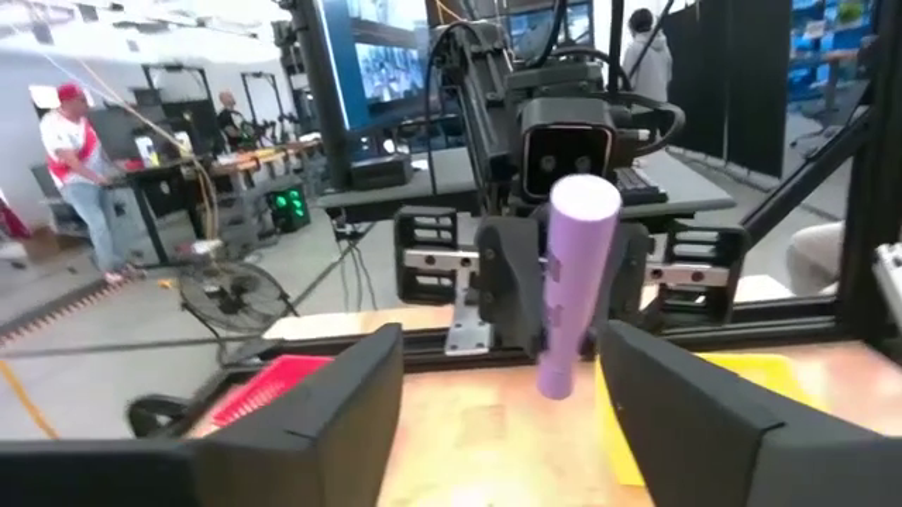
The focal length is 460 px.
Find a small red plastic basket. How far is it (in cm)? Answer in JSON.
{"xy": [289, 368], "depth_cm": 50.4}
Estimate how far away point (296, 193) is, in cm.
465.0
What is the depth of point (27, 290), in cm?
382.5
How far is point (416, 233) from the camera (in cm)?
25.9
